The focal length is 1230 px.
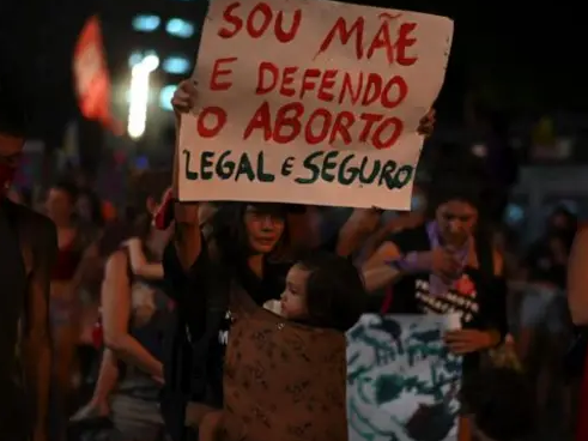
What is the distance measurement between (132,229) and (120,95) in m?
31.7

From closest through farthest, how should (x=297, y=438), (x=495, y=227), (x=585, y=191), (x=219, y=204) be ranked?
(x=297, y=438) < (x=219, y=204) < (x=495, y=227) < (x=585, y=191)

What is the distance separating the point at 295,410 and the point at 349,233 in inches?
34.1

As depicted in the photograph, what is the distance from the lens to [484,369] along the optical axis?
16.4ft

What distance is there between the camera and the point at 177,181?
398 cm

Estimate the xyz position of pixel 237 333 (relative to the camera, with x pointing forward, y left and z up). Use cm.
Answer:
(396, 18, -36)

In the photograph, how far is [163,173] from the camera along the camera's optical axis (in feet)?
16.9

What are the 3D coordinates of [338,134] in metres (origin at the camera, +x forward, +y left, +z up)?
(4.29, -0.15, 0.30)

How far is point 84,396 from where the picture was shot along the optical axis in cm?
755

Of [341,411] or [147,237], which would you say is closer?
[341,411]

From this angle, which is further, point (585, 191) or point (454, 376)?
point (585, 191)

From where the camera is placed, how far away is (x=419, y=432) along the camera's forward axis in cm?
517

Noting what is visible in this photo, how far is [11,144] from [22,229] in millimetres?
270

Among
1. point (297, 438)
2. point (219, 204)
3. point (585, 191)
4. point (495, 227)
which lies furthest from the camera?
point (585, 191)

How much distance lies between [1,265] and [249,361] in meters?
0.82

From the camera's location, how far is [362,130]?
14.2 feet

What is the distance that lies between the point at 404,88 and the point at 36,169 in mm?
11908

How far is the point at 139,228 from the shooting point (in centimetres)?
569

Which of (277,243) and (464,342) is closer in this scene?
(277,243)

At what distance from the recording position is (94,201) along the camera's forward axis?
1092cm

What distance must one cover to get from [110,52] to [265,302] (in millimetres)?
70956

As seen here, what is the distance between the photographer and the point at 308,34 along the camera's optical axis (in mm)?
4135

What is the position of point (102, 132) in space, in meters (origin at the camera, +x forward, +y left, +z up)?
(34.03, 5.26, 2.42)
